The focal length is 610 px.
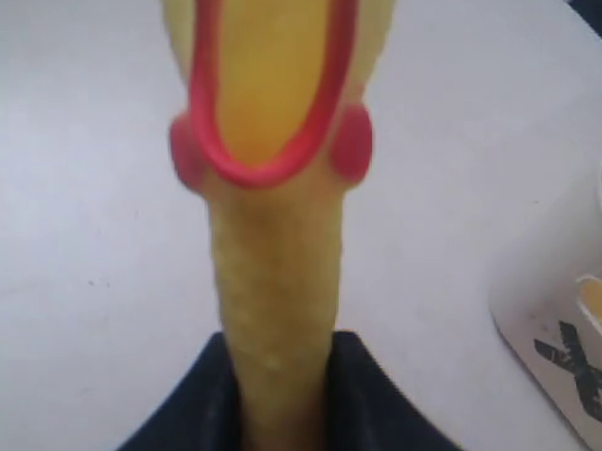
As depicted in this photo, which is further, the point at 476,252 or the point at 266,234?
the point at 476,252

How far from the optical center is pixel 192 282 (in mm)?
395

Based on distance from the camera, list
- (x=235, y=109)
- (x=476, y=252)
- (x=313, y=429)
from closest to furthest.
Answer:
(x=235, y=109), (x=313, y=429), (x=476, y=252)

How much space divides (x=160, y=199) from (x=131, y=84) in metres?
0.103

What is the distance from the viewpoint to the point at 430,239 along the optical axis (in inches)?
17.16

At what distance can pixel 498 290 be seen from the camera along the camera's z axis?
381 millimetres

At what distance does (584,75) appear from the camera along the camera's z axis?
0.532 metres

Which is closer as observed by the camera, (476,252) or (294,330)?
(294,330)

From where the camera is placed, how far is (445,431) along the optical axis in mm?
376

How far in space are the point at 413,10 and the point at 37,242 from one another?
0.368m

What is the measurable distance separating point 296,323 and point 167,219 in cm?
33.2

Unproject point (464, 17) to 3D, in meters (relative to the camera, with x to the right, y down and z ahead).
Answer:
(0.145, -0.184, 0.545)

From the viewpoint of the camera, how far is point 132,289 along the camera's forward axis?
387mm

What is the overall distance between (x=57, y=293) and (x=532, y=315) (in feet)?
0.934

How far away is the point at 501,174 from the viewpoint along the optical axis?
0.471m

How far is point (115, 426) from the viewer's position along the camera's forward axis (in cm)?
34.9

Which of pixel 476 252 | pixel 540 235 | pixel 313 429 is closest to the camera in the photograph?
pixel 313 429

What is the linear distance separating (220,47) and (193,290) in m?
0.329

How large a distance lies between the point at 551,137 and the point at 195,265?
0.302m

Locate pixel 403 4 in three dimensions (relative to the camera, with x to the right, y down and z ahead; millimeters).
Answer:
(91, -196, 542)

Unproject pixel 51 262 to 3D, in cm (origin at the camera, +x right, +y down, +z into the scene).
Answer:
(-16.0, 2.4, 38.8)

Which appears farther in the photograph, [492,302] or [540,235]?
[492,302]

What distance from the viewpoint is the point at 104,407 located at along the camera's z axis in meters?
0.353
